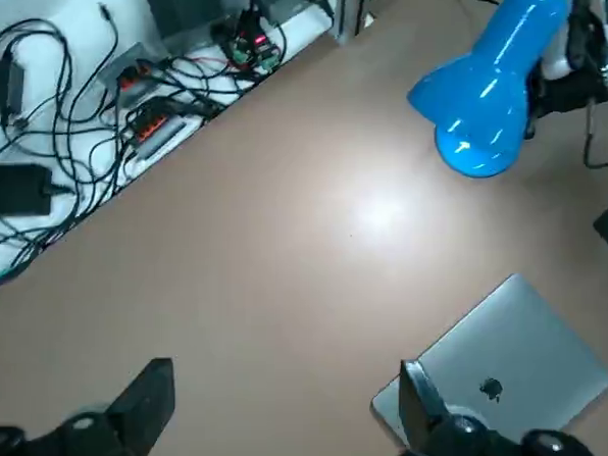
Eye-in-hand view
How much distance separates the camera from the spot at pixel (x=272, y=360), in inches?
About 24.1 in.
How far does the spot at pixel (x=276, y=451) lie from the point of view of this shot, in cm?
Depth: 59.2 cm.
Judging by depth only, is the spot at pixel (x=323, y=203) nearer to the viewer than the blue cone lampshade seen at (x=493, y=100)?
Nope
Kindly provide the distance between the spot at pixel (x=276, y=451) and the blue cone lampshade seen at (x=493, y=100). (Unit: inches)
Best guess: 21.9 in.
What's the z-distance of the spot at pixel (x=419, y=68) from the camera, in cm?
Roughly 66.4 cm from the viewpoint.
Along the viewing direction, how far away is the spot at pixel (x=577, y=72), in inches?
That's 17.5 in.
